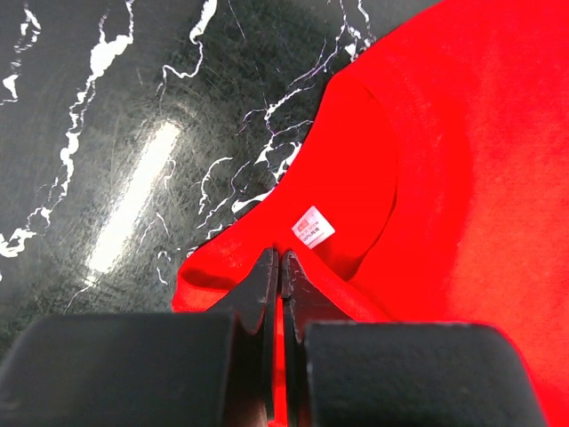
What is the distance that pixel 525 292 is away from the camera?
10.32 inches

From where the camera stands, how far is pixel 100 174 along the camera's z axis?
0.202 m

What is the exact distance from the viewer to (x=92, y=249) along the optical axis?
0.212 metres

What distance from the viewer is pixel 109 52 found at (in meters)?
0.187

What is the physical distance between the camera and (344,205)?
0.722 feet

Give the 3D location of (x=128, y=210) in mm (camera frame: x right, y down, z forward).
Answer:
(-95, -4, 209)

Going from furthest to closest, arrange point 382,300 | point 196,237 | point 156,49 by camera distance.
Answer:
point 382,300 → point 196,237 → point 156,49

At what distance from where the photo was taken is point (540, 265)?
0.847 ft

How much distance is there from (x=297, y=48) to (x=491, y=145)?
143mm

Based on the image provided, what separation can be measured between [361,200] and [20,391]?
207 mm

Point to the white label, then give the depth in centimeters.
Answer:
(313, 228), 20.3 centimeters

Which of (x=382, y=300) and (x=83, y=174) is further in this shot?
(x=382, y=300)

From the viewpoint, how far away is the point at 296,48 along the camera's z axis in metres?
0.199

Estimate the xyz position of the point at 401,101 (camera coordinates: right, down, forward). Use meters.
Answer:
(0.070, -0.069, 0.208)

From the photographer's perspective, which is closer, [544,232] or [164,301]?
[164,301]

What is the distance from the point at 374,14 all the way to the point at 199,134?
12.4 cm

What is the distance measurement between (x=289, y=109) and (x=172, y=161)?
0.076m

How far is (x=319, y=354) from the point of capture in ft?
0.109
